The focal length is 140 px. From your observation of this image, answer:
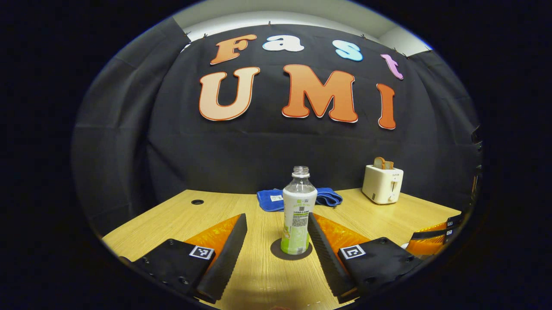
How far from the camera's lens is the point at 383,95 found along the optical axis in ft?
1.608

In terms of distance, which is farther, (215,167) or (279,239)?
(215,167)

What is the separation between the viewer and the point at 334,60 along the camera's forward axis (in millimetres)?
489

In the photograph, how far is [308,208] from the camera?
0.188 metres

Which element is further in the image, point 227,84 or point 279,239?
point 227,84

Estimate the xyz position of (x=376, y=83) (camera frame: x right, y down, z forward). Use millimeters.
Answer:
(538, -446, 479)

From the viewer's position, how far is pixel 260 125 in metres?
0.523

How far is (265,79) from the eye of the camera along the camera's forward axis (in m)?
0.507

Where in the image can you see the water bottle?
(298,211)

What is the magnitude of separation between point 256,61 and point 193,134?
49.8 centimetres

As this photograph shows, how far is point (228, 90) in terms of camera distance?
518mm

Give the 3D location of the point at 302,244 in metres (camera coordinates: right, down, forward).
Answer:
(0.051, 0.182, 0.202)

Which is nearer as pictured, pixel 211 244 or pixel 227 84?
pixel 211 244

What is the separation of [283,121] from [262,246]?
47.6 cm

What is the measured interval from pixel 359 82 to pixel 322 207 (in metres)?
0.675

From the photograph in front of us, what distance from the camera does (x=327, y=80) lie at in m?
0.491

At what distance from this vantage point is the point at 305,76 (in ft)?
1.615

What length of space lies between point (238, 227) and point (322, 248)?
78mm
